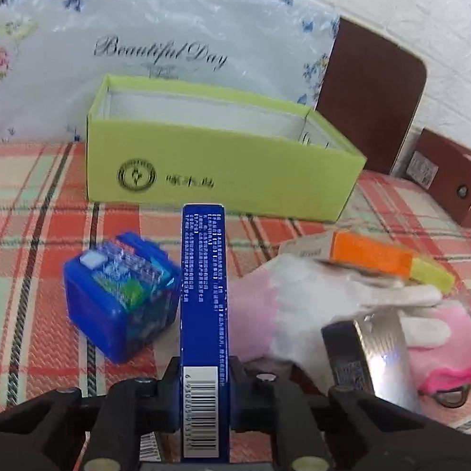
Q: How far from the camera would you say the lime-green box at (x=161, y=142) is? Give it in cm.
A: 28.6cm.
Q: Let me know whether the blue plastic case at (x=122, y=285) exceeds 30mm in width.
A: Yes.
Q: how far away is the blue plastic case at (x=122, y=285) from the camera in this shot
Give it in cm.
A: 19.3cm.
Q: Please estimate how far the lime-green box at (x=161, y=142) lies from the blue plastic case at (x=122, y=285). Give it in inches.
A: 6.0in.
